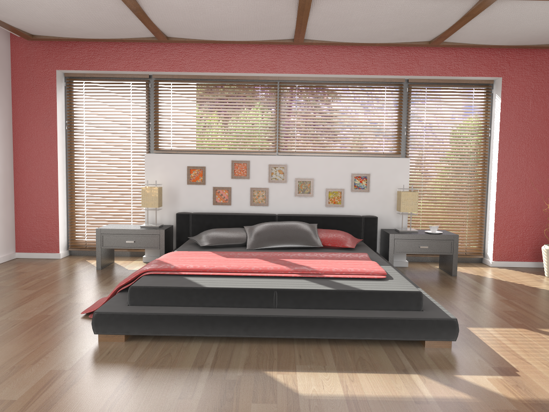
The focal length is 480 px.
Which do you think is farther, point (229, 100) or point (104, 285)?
point (229, 100)

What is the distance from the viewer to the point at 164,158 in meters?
5.20

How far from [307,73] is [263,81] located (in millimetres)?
533

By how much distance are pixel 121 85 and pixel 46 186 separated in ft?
4.68

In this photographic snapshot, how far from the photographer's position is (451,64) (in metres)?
5.20

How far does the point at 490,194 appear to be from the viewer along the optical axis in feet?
17.8

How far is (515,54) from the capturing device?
17.0 ft

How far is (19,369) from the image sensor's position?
246 centimetres

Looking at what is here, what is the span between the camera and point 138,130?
546 centimetres

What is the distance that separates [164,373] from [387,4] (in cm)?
311

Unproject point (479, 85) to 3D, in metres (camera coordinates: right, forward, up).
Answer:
(2.33, 5.42, 1.38)

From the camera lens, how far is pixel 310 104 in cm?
543

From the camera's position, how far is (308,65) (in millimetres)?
5215

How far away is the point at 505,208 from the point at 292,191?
2398 mm

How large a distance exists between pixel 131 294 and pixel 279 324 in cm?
95

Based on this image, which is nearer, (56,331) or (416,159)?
(56,331)

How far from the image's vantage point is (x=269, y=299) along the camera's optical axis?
117 inches

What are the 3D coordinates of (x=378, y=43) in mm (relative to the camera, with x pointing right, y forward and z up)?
(1075, 4900, 1677)

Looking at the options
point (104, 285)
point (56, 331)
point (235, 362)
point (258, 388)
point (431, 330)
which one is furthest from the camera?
point (104, 285)

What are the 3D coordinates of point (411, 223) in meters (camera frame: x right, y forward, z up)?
(1.59, 5.51, -0.21)

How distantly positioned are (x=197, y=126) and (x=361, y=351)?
139 inches

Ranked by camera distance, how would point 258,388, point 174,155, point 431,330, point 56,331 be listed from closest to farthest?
point 258,388 → point 431,330 → point 56,331 → point 174,155

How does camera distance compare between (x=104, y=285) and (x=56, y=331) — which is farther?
(x=104, y=285)
